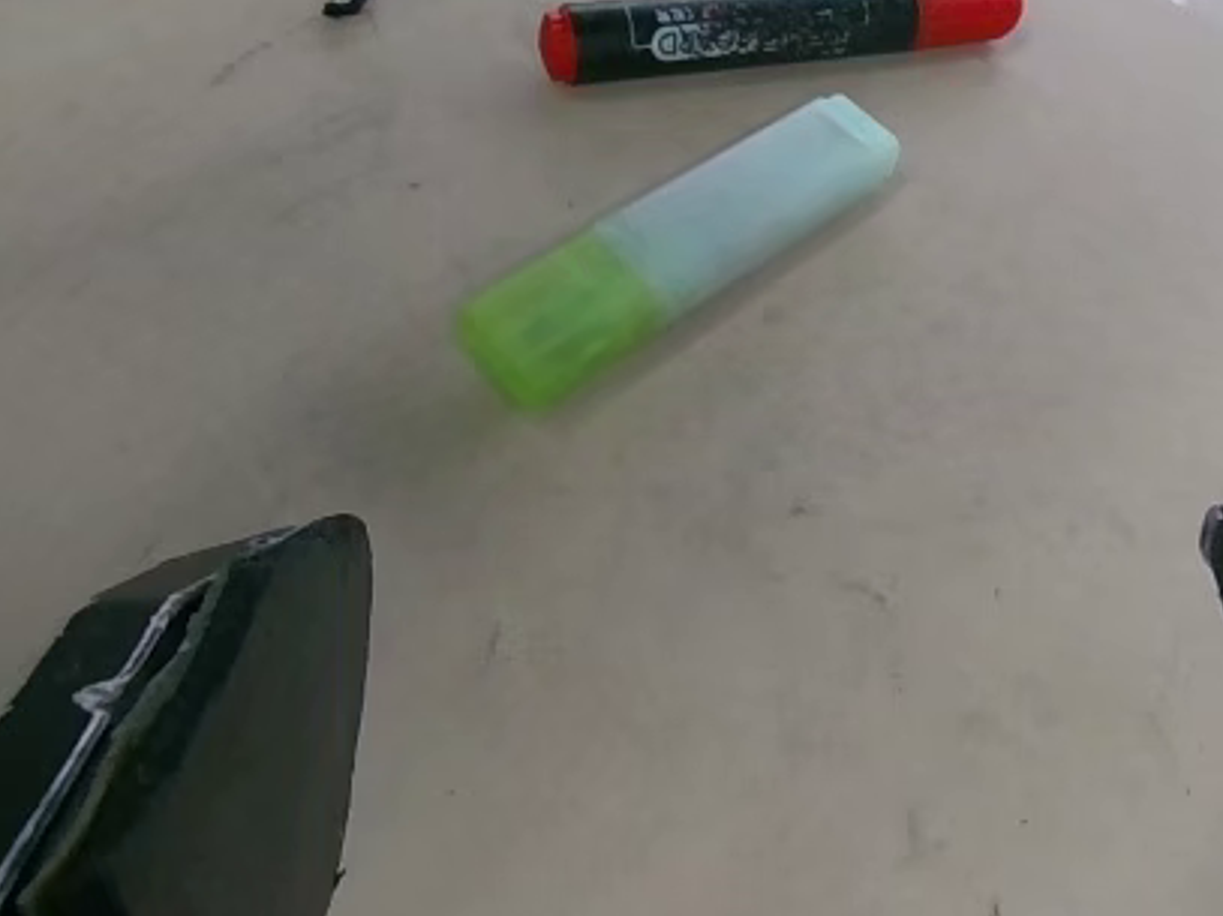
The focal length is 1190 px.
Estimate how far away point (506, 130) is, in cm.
25.7
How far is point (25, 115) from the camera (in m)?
0.26
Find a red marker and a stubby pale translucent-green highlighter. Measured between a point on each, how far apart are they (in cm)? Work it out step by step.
Red marker: pixel (617, 40), depth ≈ 25.7 cm
Stubby pale translucent-green highlighter: pixel (596, 295), depth ≈ 23.2 cm
Gap in the image plane ≈ 5.9 cm
Depth gap = 25.7 − 23.2 = 2.5 cm
Total distance = √(gap in the image plane² + depth gap²) = √(5.9² + 2.5²) = 6.4 cm
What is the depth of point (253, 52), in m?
0.27
